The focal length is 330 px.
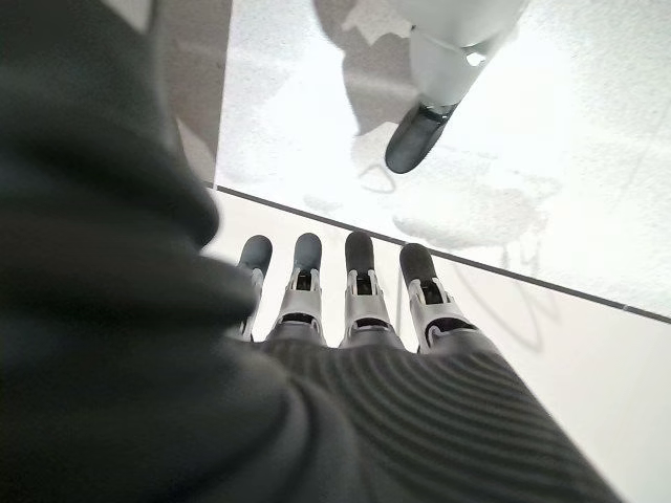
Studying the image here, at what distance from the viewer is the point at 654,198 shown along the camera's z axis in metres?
0.50

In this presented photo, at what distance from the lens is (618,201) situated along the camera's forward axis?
0.51m

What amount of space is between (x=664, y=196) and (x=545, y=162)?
0.557 feet

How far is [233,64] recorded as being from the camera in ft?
1.95

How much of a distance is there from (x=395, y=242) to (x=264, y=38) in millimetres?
420

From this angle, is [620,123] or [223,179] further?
[223,179]

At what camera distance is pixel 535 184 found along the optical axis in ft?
1.71

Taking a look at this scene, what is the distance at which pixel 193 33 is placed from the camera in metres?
0.60

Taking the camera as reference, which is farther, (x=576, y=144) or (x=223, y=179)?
(x=223, y=179)

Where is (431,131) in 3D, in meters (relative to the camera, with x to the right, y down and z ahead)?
(0.181, -0.154, 0.507)

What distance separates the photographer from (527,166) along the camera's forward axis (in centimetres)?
51.7

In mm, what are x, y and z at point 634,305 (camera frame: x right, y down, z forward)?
(512, 117, 537)

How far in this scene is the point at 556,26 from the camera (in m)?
0.46

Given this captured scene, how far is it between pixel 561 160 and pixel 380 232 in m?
0.29

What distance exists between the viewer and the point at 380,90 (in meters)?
0.54

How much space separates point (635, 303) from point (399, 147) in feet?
1.47

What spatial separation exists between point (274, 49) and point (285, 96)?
0.252ft

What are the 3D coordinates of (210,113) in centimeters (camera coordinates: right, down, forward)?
(-19.1, -22.1, 62.0)

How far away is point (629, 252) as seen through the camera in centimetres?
52.1

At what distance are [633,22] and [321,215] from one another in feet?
1.65
